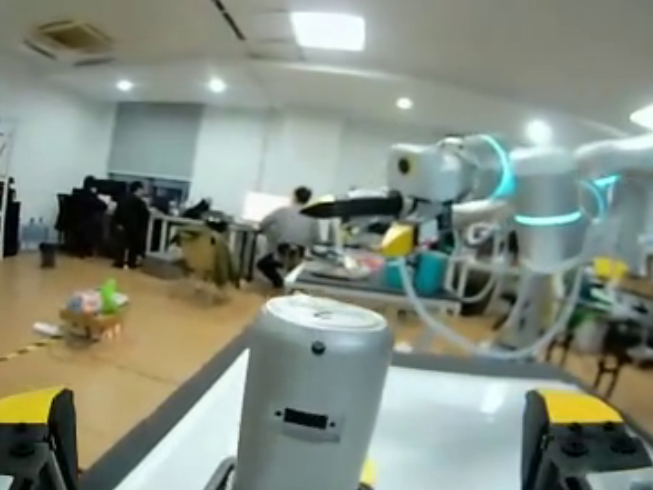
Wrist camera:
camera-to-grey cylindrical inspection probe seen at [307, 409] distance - 0.11 m
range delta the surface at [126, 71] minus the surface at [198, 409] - 3.58 m
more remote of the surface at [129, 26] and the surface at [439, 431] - The surface at [129, 26]
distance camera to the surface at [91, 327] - 2.10 m
